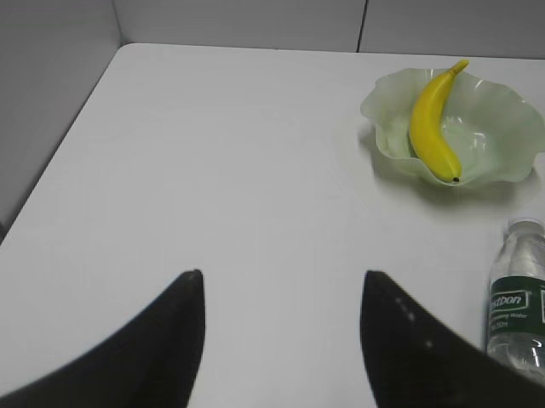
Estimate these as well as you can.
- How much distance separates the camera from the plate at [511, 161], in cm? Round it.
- Depth: 49 cm.
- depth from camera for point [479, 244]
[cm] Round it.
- The depth is 44 cm.
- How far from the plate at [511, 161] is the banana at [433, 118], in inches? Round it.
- My estimate is 4 in.
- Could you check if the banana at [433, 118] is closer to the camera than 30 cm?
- no
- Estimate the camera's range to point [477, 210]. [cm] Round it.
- The camera is 47 cm from point [477, 210].
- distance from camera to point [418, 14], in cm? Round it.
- 65 cm.
